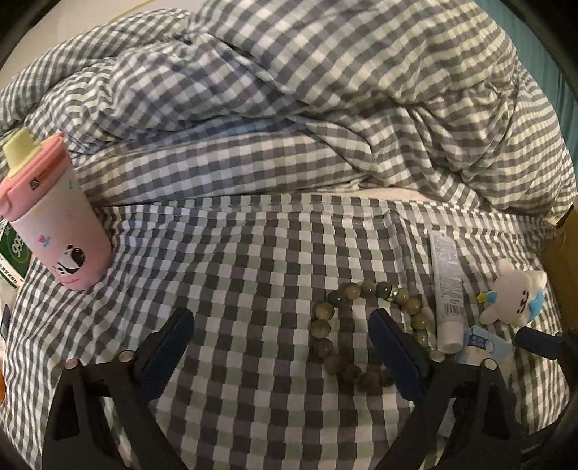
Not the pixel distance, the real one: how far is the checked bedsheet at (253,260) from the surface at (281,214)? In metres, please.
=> 0.051
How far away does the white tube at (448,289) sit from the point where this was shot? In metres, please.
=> 0.129
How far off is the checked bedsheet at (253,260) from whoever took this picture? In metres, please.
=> 0.160
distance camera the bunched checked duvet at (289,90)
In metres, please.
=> 0.136
